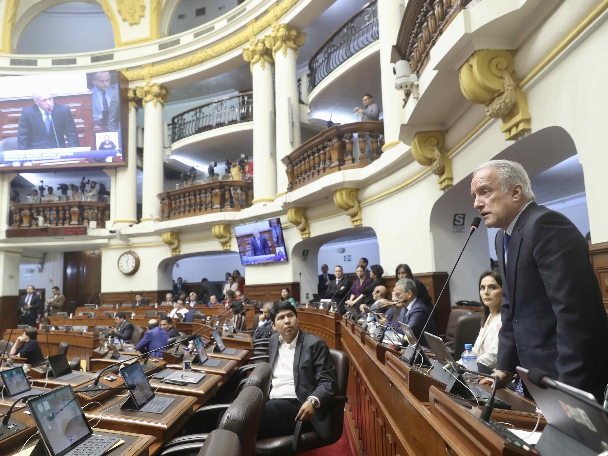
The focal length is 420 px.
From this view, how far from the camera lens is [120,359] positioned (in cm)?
413

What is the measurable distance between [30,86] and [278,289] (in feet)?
30.2

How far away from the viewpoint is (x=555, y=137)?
9.21 ft

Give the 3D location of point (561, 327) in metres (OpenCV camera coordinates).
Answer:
(0.78, 0.30, 1.28)

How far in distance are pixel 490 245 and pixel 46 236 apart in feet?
38.5

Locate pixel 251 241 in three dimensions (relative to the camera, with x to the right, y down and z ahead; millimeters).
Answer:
(-1111, 277, 8868)

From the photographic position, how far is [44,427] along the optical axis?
1.60m

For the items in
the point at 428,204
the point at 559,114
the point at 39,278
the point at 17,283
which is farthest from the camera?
the point at 39,278

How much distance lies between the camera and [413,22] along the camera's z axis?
3633 millimetres

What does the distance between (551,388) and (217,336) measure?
3903 millimetres

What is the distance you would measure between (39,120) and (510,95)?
12.5m

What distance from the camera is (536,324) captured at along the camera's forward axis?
57.7 inches

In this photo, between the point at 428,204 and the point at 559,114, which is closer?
the point at 559,114

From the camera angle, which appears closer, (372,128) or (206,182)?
(372,128)

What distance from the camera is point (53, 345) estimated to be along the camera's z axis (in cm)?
730

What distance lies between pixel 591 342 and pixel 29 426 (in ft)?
8.02

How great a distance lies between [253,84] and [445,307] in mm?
7003

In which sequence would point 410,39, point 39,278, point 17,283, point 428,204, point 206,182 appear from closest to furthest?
1. point 410,39
2. point 428,204
3. point 206,182
4. point 17,283
5. point 39,278

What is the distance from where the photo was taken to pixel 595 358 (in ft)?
4.05

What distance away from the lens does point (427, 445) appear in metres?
1.19

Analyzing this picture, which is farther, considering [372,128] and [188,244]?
[188,244]

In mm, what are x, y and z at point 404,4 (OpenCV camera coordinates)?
(1305, -2907, 5477)

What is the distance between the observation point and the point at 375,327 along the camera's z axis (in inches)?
120
